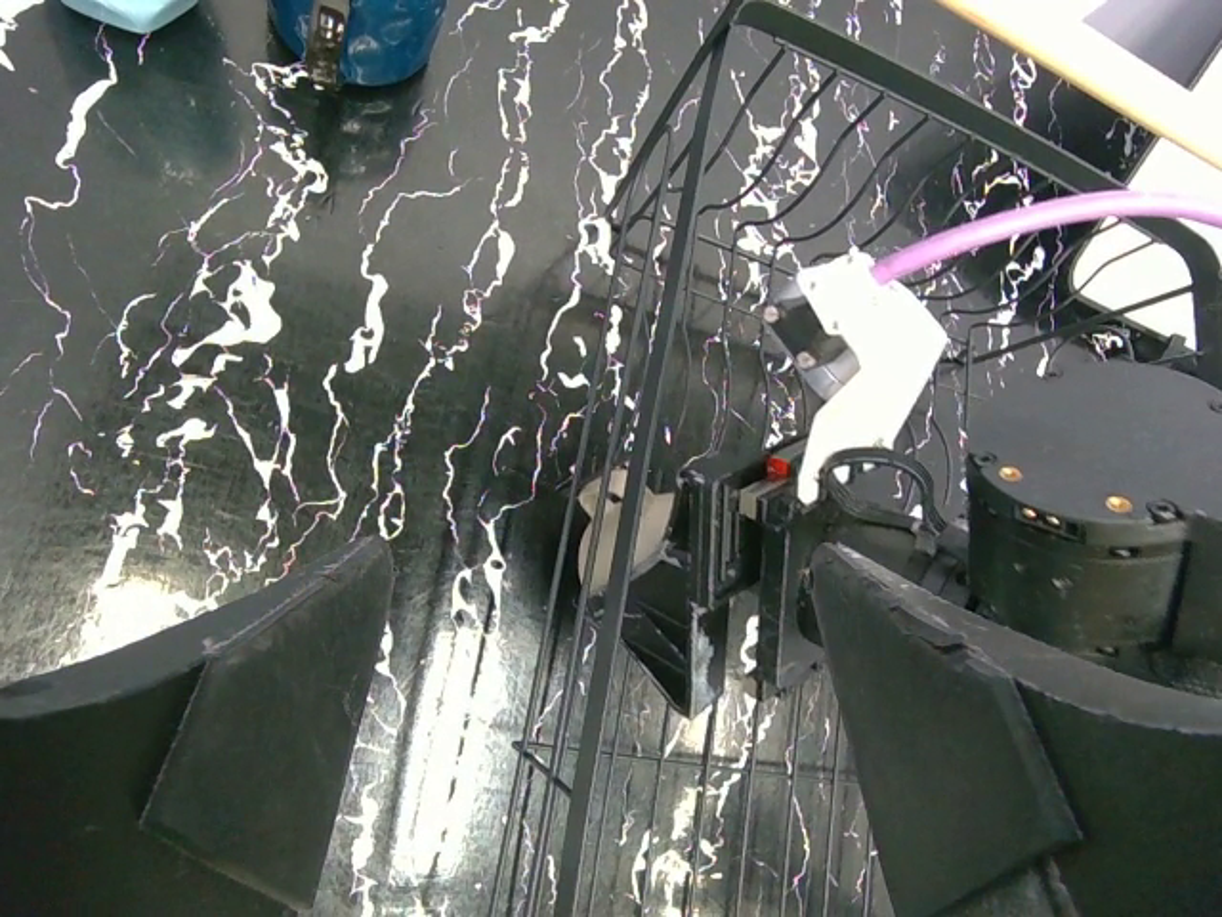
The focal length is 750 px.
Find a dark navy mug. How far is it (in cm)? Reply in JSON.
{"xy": [371, 42], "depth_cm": 34.7}
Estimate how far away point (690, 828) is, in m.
0.386
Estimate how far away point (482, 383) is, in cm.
38.3
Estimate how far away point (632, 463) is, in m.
0.243
